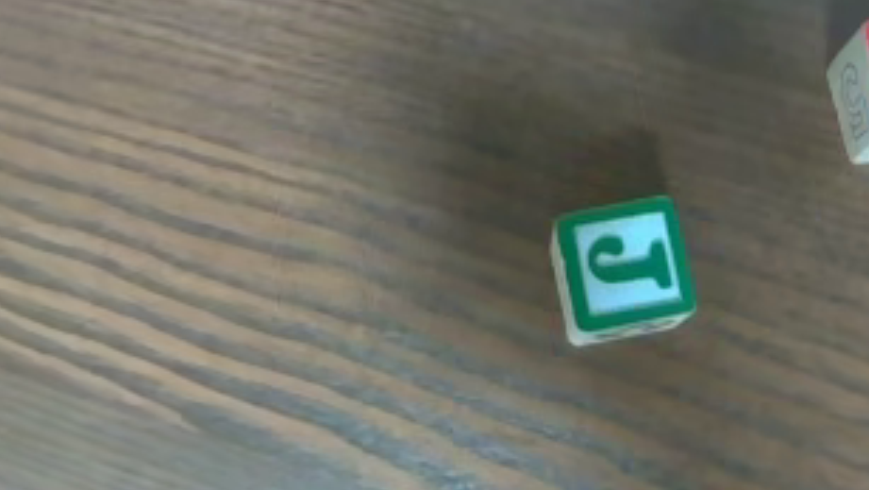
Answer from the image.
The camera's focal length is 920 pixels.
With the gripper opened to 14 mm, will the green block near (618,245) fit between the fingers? no
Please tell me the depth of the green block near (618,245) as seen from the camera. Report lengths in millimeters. 228 mm
